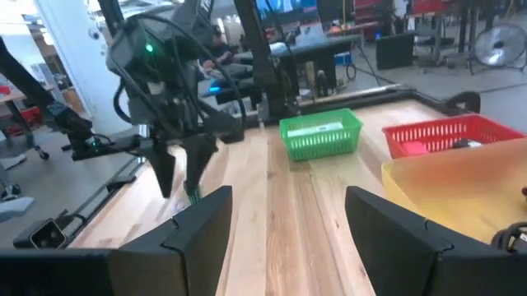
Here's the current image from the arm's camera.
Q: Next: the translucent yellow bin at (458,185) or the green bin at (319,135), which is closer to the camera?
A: the translucent yellow bin
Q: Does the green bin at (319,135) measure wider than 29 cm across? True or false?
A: false
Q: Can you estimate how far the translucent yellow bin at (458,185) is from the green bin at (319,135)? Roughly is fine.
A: 23 cm
